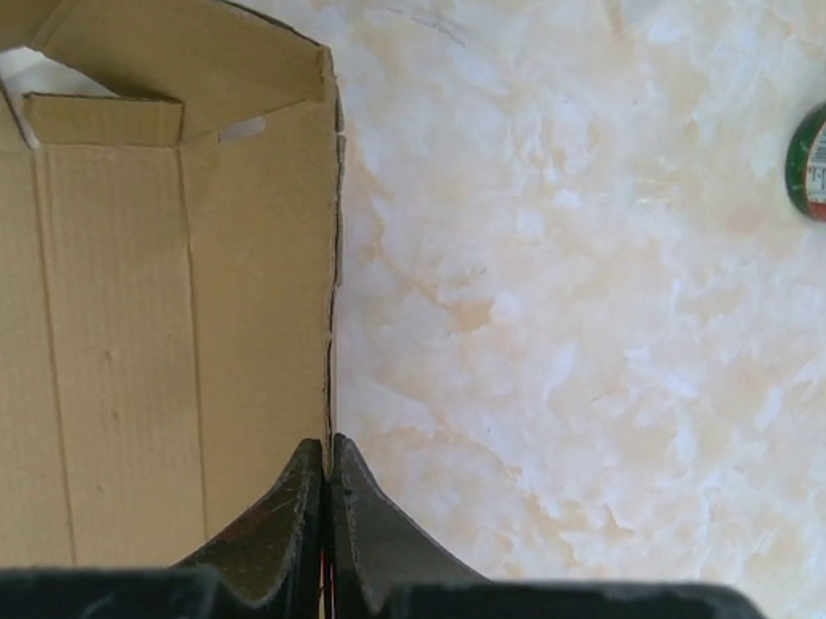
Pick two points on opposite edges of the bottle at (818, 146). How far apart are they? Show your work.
Real size ≈ 5.3 cm
Edge pixels: (818, 105), (818, 219)
Size in the image = 219 - 105 = 114 px
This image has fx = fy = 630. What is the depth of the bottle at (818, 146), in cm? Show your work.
Distance from the camera = focal length · real size / size in the image = 630 · 5.3 / 114 = 29.3 cm
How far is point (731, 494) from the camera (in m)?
0.331
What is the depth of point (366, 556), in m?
0.080
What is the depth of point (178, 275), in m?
0.230
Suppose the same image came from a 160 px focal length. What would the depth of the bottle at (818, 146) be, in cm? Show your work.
Distance from the camera = focal length · real size / size in the image = 160 · 5.3 / 114 = 7.4 cm
